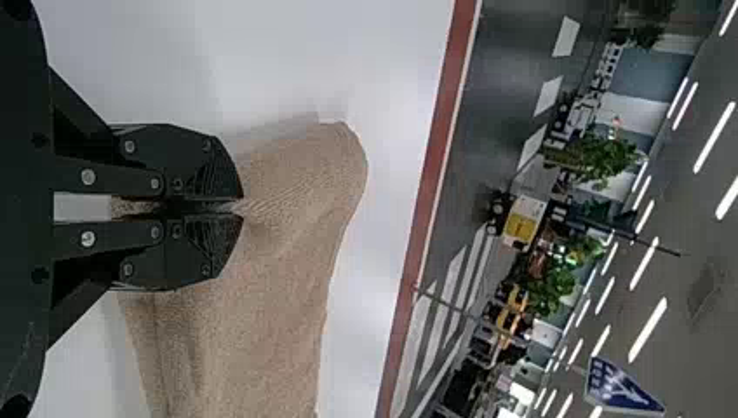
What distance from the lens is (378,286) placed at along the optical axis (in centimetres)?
54.2

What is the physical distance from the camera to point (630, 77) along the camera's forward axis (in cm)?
1271.8

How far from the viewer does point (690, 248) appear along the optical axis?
221.53 inches

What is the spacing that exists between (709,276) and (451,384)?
5926mm

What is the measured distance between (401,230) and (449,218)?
356.0 cm

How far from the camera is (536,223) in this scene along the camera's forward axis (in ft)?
17.336

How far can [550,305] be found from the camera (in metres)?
9.717

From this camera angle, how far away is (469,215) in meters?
4.697

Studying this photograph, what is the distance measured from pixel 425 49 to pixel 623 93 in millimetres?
15744

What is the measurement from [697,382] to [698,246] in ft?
7.505

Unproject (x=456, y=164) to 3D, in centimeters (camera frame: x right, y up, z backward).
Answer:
(83.9, 41.0, -360.8)

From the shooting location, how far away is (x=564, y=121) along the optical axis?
28.035ft

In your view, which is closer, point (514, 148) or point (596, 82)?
point (514, 148)

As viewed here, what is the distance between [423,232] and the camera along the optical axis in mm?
3423

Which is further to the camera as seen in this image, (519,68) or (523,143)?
(523,143)

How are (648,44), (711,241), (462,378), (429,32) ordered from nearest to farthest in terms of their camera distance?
(429,32) → (711,241) → (462,378) → (648,44)

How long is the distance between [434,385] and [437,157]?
5.342m

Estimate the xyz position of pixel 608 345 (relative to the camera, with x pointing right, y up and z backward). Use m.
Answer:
(5.213, -3.016, -8.140)

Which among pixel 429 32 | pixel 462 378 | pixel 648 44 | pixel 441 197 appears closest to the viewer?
pixel 429 32

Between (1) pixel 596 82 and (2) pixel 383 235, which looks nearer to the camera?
(2) pixel 383 235

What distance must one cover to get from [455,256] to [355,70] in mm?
4609

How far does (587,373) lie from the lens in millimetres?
3030

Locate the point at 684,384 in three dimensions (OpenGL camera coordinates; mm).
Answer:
(3488, -1952, -4128)
